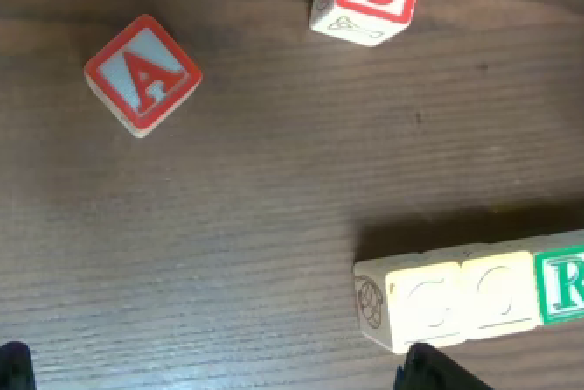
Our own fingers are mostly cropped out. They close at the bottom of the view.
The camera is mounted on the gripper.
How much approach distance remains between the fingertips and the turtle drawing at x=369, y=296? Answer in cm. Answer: 10.8
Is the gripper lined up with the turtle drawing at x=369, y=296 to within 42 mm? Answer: No
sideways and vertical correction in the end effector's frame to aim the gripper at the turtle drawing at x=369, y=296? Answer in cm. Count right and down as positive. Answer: (6.2, 6.8)
